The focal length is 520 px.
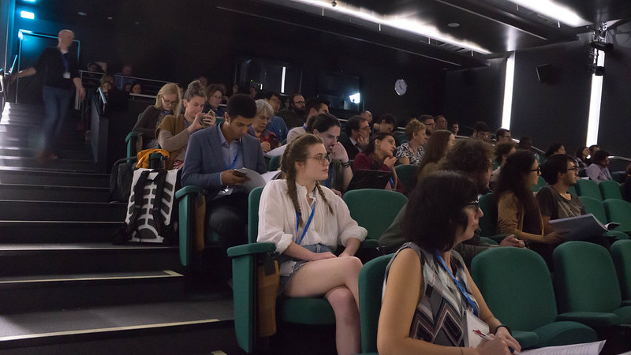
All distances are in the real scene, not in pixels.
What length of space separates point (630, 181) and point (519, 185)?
4001mm

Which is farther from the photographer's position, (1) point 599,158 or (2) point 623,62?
(2) point 623,62

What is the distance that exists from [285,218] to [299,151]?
0.33 m

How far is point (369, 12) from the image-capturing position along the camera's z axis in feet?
30.8

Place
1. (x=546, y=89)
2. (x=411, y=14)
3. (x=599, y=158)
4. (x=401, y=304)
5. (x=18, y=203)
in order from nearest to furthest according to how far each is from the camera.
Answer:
(x=401, y=304) → (x=18, y=203) → (x=599, y=158) → (x=411, y=14) → (x=546, y=89)

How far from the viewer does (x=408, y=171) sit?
13.5 ft

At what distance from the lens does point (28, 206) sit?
139 inches

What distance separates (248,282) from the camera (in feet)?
6.71

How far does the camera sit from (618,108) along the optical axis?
9578mm

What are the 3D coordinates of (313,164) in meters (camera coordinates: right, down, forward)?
(-0.01, -0.06, 2.34)

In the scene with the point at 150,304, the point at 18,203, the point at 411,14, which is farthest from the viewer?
the point at 411,14

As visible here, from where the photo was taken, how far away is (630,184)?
6.10 metres

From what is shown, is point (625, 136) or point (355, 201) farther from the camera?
point (625, 136)

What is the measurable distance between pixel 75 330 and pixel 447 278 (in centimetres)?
156

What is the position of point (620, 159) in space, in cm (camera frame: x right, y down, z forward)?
(546, -32, 934)

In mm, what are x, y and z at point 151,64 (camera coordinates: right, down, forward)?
(-3357, -2321, 10688)

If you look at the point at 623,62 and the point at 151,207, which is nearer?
the point at 151,207

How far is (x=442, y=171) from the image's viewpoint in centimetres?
148

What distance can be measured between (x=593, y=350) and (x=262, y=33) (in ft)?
35.3

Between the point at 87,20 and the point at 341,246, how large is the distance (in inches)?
391

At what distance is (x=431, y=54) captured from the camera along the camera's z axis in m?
11.5

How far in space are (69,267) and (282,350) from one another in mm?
1408

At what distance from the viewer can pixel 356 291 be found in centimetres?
200
